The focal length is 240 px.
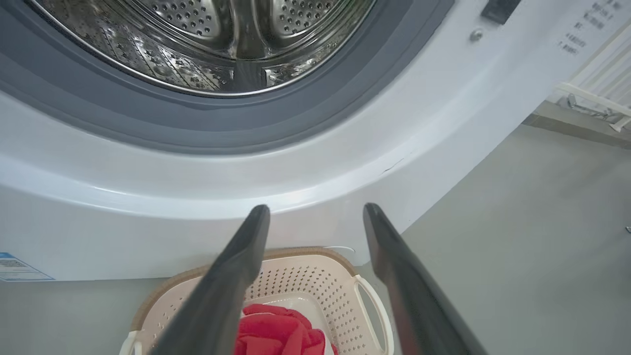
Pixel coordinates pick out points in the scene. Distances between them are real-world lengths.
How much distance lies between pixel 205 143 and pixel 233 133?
2.7 cm

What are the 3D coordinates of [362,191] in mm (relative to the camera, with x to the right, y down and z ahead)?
(52, 2, 269)

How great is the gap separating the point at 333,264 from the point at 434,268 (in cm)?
36.9

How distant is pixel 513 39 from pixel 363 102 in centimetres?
10.7

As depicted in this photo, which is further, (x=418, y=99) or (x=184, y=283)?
(x=184, y=283)

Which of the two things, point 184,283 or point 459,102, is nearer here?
point 459,102

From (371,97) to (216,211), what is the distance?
0.198 m

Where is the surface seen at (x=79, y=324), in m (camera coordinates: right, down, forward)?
(-0.337, 0.191, 0.320)

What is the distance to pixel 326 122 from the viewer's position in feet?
0.711

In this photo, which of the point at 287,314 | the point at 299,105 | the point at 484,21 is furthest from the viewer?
the point at 287,314

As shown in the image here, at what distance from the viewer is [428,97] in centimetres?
19.2

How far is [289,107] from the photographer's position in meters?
0.225

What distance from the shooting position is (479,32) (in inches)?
6.01

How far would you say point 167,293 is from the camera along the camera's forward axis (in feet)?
0.956

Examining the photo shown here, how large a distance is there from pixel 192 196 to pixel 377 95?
0.209 m

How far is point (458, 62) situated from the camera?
0.554ft

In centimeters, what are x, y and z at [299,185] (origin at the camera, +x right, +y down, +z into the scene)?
(-1.8, -0.4, 26.8)

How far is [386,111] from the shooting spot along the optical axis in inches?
8.07

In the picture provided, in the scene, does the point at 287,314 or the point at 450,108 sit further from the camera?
the point at 287,314

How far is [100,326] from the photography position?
32.7 cm

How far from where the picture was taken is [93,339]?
317 mm

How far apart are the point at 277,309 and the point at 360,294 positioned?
0.423ft

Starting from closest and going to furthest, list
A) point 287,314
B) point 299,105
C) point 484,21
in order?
1. point 484,21
2. point 299,105
3. point 287,314
